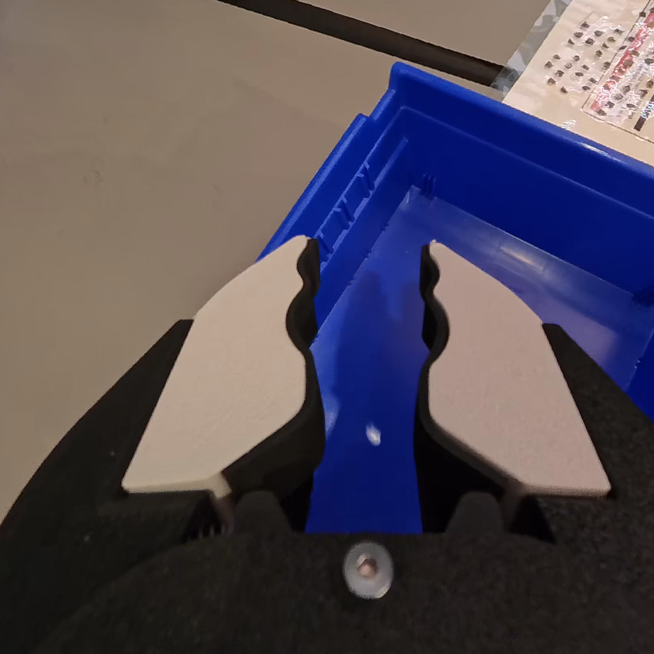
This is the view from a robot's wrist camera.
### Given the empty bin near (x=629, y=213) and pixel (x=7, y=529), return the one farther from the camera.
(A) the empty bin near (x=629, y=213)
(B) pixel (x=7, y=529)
(A)

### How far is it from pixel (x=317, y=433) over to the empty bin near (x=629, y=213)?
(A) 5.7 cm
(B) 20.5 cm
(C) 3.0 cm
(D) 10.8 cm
(B)

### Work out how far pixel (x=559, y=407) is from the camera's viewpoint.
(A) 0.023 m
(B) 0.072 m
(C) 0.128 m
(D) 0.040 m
(B)

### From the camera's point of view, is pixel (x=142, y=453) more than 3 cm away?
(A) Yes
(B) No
(A)

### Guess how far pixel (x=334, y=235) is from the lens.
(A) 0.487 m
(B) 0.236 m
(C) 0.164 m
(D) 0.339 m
(B)

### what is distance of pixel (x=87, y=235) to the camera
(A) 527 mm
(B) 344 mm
(B)

